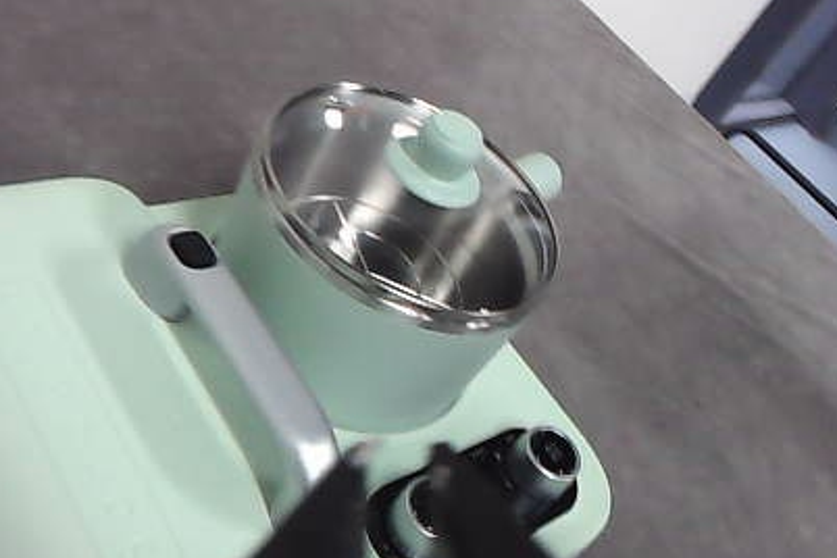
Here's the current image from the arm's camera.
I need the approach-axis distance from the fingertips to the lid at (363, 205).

35.8 cm.

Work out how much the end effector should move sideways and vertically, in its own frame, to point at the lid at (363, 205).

Left: 1.9 cm and down: 7.8 cm.

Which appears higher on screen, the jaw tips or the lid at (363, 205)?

The lid at (363, 205).

